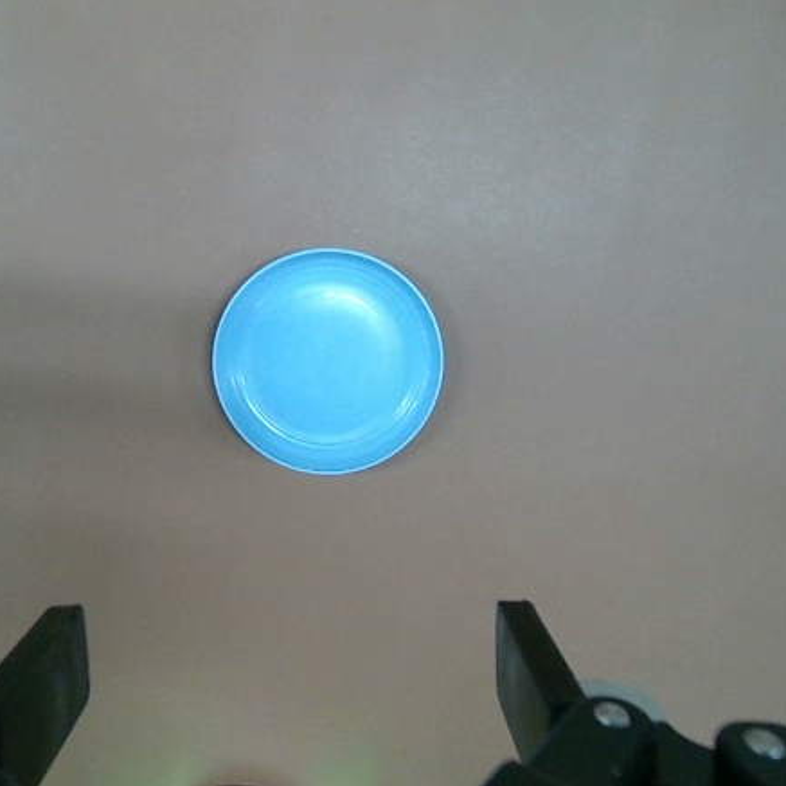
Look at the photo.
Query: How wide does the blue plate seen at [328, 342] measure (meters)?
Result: 0.198
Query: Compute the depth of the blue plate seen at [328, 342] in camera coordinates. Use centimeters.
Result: 61.3
